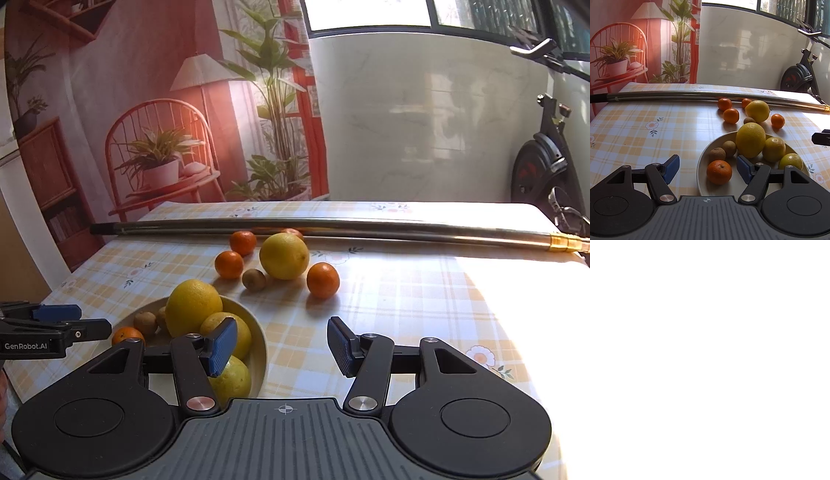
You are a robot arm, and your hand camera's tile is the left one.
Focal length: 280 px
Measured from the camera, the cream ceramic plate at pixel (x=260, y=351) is 8.6 in away.
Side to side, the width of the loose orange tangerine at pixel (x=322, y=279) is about 1.4 in.
